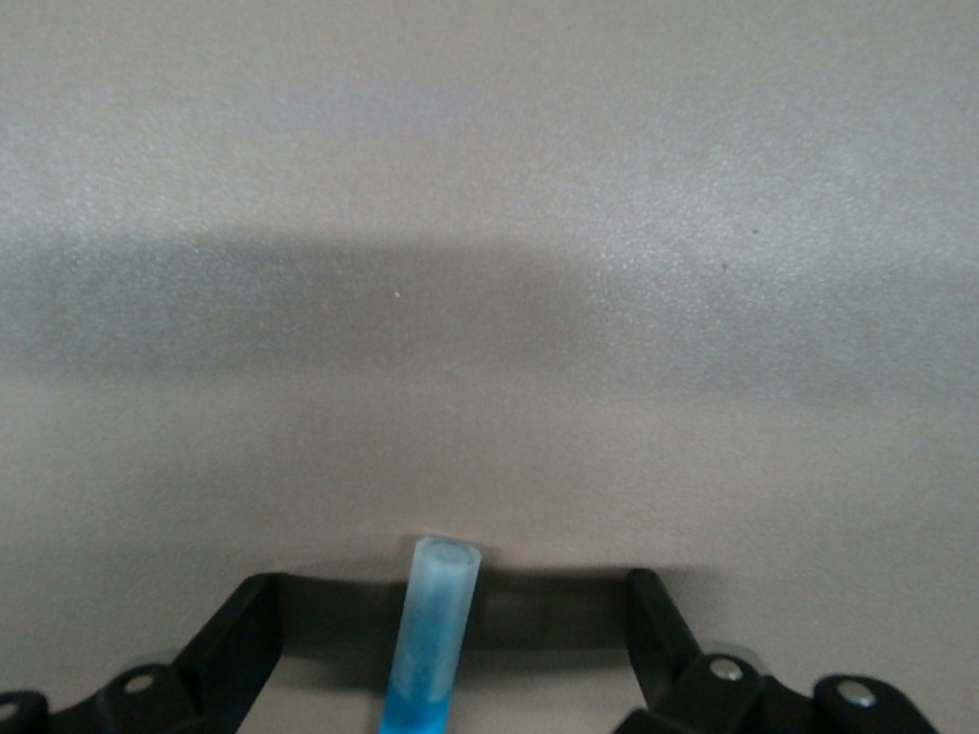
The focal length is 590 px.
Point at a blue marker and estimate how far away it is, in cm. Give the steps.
Position in the image: (447, 565)
Edge pixels: (400, 633), (461, 646)
Span in the image = √((461 - 400)² + (646 - 633)²) = 62 px
Physical span ≈ 1.4 cm
Depth = focal length × physical span / span in the image = 590 × 1.4 / 62 = 13.3 cm
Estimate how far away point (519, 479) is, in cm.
13.6
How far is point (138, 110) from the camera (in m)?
0.122
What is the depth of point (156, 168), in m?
0.124
